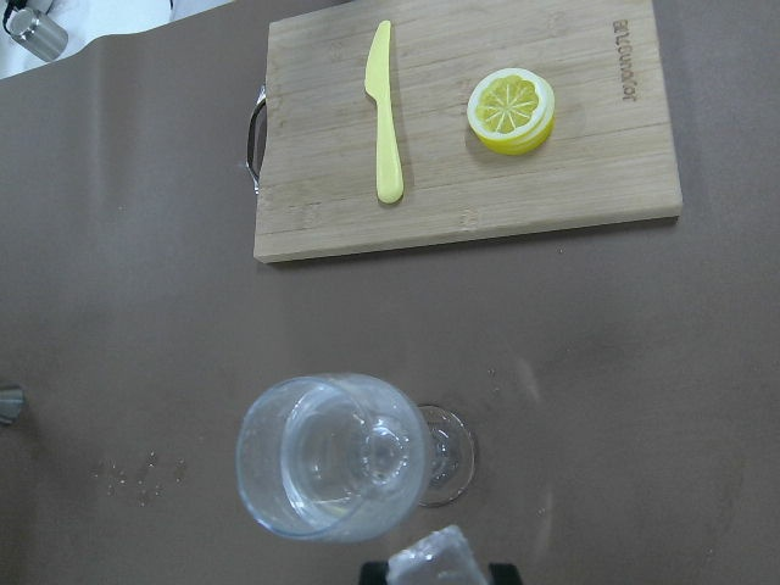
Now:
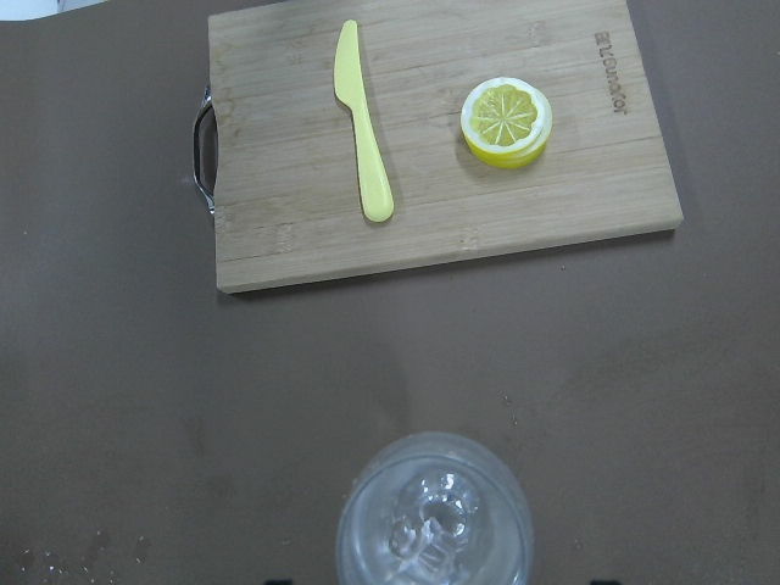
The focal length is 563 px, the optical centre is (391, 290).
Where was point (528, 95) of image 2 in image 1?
[532, 85]
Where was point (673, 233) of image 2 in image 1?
[675, 220]
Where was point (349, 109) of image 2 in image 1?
[375, 101]
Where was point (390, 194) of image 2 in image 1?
[401, 178]
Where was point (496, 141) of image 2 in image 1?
[497, 129]
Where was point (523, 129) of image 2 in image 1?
[524, 117]
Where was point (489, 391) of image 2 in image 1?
[476, 363]
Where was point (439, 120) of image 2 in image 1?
[454, 109]
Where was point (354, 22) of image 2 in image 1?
[388, 22]
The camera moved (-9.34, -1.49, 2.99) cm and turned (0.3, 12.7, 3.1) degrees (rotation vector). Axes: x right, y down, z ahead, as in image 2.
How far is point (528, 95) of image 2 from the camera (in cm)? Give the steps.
Match in image 1: (532, 85)
Lens distortion: small
With the camera's turn undone = (532, 85) rotated by (-0.3, -12.7, -3.1) degrees = (394, 90)
Parallax in x = 394 - 528 = -134 px
Pixels from centre = 394 - 391 = 3 px
Depth = (focal length * move right - pixels from centre * move ahead) / parallax = (563 * (-9.34) - 3 * 2.99) / (-134) = (-5258.42 - 8.97) / (-134) = -5267.39 / (-134) = 39.3 cm
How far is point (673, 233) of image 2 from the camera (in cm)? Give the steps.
Match in image 1: (675, 220)
Lens distortion: small
With the camera's turn undone = (675, 220) rotated by (-0.3, -12.7, -3.1) degrees = (528, 218)
Parallax in x = 528 - 673 = -145 px
Pixels from centre = 528 - 391 = 137 px
Depth = (focal length * move right - pixels from centre * move ahead) / parallax = (563 * (-9.34) - 137 * 2.99) / (-145) = (-5258.42 - 409.63) / (-145) = -5668.05 / (-145) = 39.1 cm
